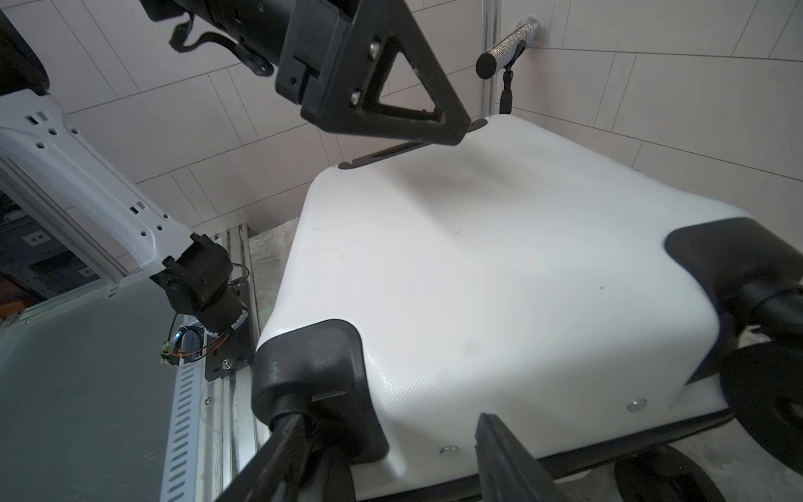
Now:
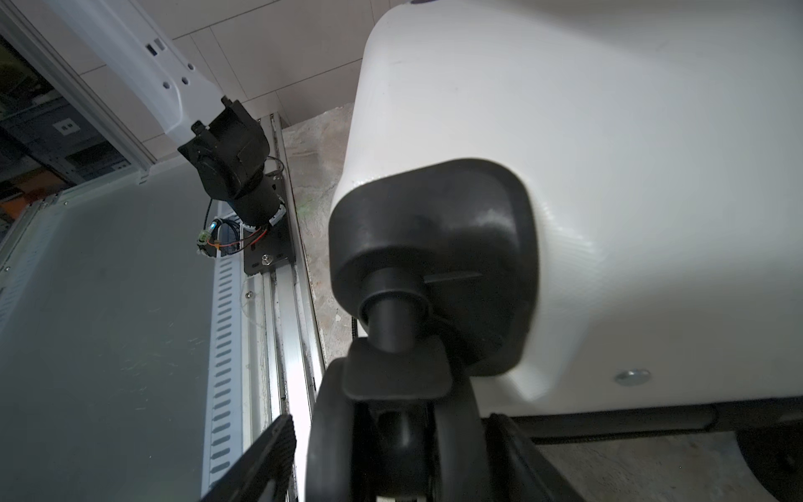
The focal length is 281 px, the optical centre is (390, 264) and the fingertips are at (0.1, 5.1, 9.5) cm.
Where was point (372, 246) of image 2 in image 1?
[275, 382]
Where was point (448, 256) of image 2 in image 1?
[322, 385]
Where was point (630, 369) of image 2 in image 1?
[444, 446]
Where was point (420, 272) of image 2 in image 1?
[309, 394]
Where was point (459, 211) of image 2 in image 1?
[327, 356]
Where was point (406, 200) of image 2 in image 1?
[297, 349]
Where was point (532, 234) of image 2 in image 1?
[363, 370]
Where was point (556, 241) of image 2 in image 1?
[373, 375]
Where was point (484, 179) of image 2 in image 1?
[340, 334]
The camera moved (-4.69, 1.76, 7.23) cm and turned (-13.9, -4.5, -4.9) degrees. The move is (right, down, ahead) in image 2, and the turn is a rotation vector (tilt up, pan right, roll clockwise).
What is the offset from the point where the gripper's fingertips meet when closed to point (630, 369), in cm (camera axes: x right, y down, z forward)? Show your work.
Match in image 1: (444, 446)
Lens distortion: small
With the camera's turn undone = (444, 446) rotated by (13.9, 4.5, 4.9) degrees = (448, 367)
Parallax in x = 448 − 630 = -182 px
Pixels from centre = 448 − 390 = 58 px
Depth = (focal length × move right − pixels from centre × move ahead) / parallax = (281 × (-4.69) − 58 × 7.23) / (-182) = (-1317.89 − 419.34) / (-182) = -1737.23 / (-182) = 9.5 cm
Right of the camera ≈ 8.1 cm
Down from the camera ≈ 3.3 cm
From the fingertips = (right, down, depth) − fingertips = (8.1, 3.3, 9.5) − (0.1, 5.1, 9.5) = (8.0, -1.8, 0.0) cm
Is that point where the fingertips would close? no
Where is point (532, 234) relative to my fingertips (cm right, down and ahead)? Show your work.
Match in image 1: (363, 370)
Lens distortion: small
With the camera's turn undone = (363, 370) rotated by (13.9, 4.5, 4.9) degrees = (381, 295)
Parallax in x = 381 − 532 = -151 px
Pixels from centre = 381 − 390 = -9 px
Depth = (focal length × move right − pixels from centre × move ahead) / parallax = (281 × (-4.69) − (-9) × 7.23) / (-151) = (-1317.89 − (-65.07)) / (-151) = -1252.82 / (-151) = 8.3 cm
Right of the camera = (x − centre x) × depth / focal length = (532 − 390) × 8.3 / 281 = 4.2 cm
Down from the camera = (y − centre y) × depth / focal length = (234 − 264) × 8.3 / 281 = -0.9 cm
From the fingertips = (right, down, depth) − fingertips = (4.2, -0.9, 8.3) − (0.1, 5.1, 9.5) = (4.1, -6.0, -1.2) cm
Is that point where the fingertips would close? no
